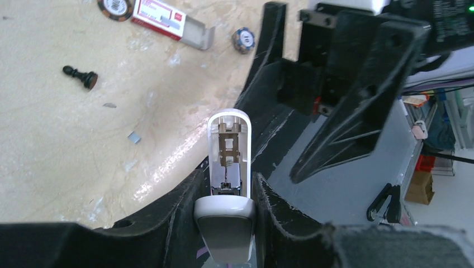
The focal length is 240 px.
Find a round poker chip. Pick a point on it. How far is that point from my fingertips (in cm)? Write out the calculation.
Where the fingertips would meet: at (227, 175), depth ≈ 14.8 cm
Round poker chip: at (242, 36), depth ≈ 40.6 cm
Ahead = object depth − fingertip depth = 40.6 − 14.8 = 25.8 cm
Right of the fingertips ≈ 1.1 cm
Down from the fingertips ≈ -19.3 cm
Straight-line distance = √(ahead² + right² + down²) = √(25.8² + 1.1² + (-19.3)²) = 32.2 cm
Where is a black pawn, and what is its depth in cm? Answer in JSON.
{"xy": [89, 77], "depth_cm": 26.9}
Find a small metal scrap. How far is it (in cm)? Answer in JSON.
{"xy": [133, 137], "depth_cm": 31.1}
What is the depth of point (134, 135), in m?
0.31
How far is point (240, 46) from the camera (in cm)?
40.6
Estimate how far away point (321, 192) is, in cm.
52.5
